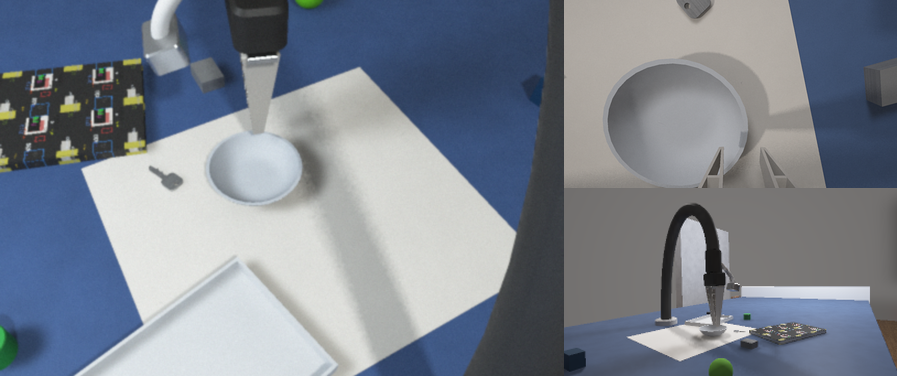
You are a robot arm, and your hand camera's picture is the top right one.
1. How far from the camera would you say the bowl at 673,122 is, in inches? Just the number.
5.8
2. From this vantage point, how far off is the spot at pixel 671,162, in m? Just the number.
0.149
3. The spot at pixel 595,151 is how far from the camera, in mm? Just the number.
155
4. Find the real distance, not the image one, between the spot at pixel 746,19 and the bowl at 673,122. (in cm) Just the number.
9.2
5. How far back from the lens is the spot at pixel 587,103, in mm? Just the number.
144
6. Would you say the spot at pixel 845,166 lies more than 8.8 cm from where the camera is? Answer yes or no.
Yes
